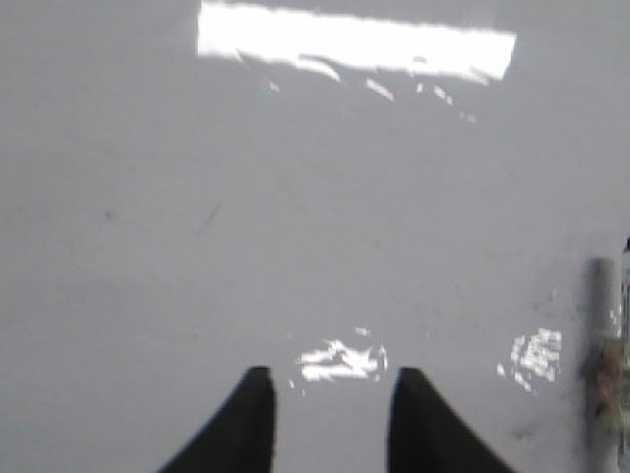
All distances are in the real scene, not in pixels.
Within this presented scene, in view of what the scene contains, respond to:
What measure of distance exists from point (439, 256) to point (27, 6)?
0.190m

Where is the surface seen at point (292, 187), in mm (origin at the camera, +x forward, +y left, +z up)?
(258, 9, 20)

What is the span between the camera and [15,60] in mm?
235

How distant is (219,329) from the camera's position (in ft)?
0.809

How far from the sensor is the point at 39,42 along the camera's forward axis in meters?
0.237

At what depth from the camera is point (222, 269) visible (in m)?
0.248

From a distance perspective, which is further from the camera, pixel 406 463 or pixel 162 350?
pixel 162 350

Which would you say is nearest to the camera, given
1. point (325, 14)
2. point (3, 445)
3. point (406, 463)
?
point (406, 463)

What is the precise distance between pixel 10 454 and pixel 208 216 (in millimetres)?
108

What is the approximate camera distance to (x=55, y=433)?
0.748 ft

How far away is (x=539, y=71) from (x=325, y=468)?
20.6 centimetres

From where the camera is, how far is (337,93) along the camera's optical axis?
0.267 metres

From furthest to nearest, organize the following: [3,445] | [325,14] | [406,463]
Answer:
[325,14], [3,445], [406,463]

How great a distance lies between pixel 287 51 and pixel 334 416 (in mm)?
152

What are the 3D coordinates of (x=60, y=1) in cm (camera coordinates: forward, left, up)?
(24.1, 9.6, 8.8)

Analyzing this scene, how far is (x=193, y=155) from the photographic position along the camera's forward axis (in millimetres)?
248

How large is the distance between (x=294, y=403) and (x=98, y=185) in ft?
0.374

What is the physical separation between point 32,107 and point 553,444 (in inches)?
10.21

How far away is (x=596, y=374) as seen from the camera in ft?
0.959

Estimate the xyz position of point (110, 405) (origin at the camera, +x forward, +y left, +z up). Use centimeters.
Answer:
(23.4, 7.5, -6.2)

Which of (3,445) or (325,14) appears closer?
(3,445)

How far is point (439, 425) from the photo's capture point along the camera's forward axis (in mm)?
91

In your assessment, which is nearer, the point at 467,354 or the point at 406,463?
the point at 406,463
